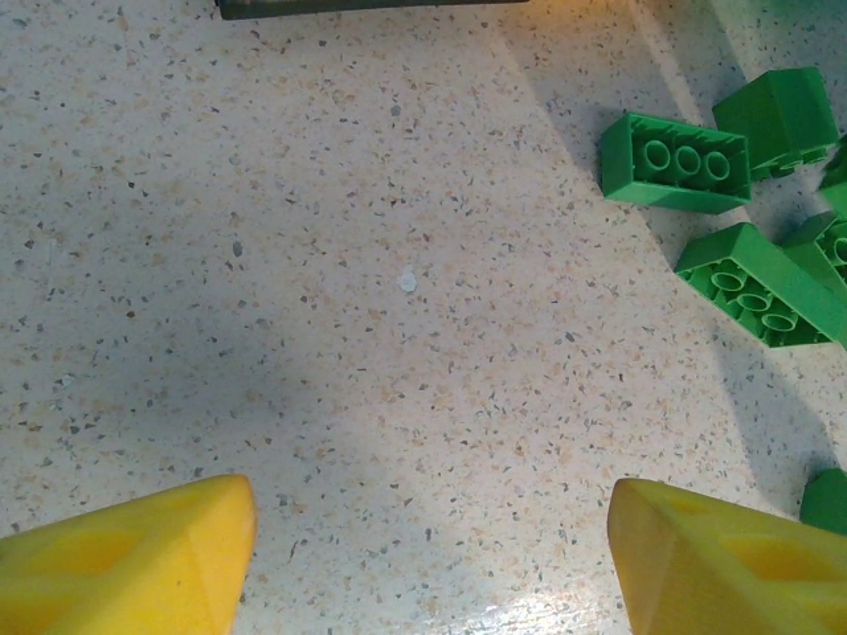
> how far from the green brick seen at (659,162) are the gripper tips right now
Use centimetres. Digits only.
19.1
